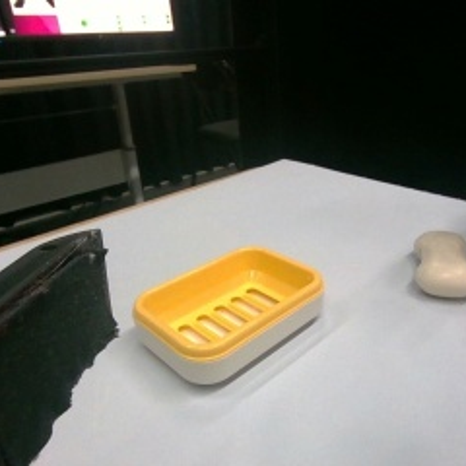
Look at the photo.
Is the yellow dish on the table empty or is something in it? The yellow dish is empty.
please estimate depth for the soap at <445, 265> Approximately 35.5 centimetres.
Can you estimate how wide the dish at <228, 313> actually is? I'd say 13.5 centimetres.
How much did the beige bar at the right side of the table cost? The photo can't tell me that.
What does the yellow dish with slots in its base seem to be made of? It seems to be made of plastic.
